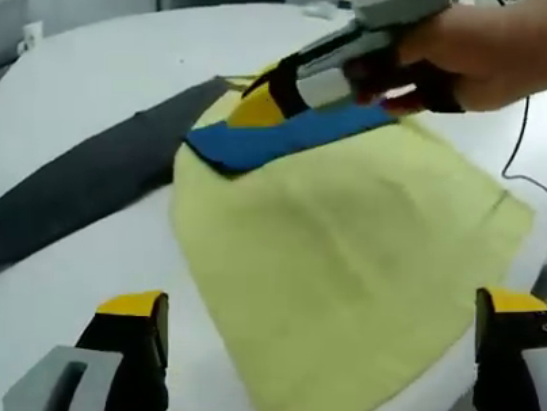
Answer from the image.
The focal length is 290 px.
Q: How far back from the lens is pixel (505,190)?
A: Looks like 11.3 in.
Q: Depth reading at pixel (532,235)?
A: Around 9.3 in.
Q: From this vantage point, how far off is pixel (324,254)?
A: 8.8 in from the camera.
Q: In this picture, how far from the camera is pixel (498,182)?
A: Pixel (498,182) sits about 11.7 in away.
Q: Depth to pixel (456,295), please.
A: 7.7 in, roughly.
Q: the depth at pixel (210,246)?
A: Estimated at 8.6 in.
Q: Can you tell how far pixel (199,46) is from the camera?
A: Its depth is about 20.9 in.
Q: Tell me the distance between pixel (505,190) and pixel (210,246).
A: Somewhere around 14.1 in.
